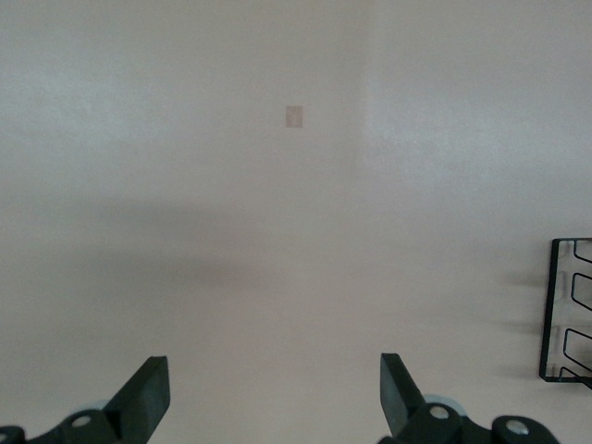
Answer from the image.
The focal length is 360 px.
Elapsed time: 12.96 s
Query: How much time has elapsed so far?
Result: 12.96 s
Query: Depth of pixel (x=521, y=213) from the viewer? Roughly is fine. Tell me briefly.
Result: The camera is separated from pixel (x=521, y=213) by 0.52 meters.
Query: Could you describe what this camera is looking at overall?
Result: The view is mostly a plain, pale, slightly shiny surface with a small pinkish-brown square mark on it. Two dark gripper fingers reach in from the bottom edge. A black wire-frame object is partly visible at the right side.
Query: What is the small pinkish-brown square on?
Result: The pale, plain surface
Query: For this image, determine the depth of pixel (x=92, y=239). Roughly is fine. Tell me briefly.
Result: The range from the camera to pixel (x=92, y=239) is 0.54 meters.
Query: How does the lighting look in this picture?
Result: The lighting is soft and rather dim, with faint shiny patches and blurry shadows on the pale surface.
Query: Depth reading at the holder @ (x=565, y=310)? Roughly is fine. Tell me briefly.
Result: The holder @ (x=565, y=310) appears at a camera distance of 0.55 meters.
